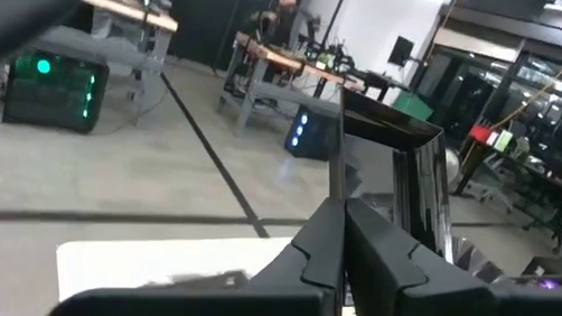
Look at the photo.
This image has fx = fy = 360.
The photo places the square black plate seen at x=405, y=177 at a depth of 0.13m.
Seen from the camera, the spot at pixel x=518, y=55 lies at a depth of 4.02m.
From the lens, the spot at pixel x=219, y=170 is about 2.60m away.
The estimated depth of the spot at pixel x=413, y=253 from the camera is 0.07m.
Ranking the spot at pixel x=55, y=182 and the spot at pixel x=458, y=205 by depth, the farther comes out as the spot at pixel x=458, y=205.
From the look of it, the spot at pixel x=76, y=135 is 2.30m from the camera.
The photo places the spot at pixel x=308, y=83 at a depth of 3.73m.
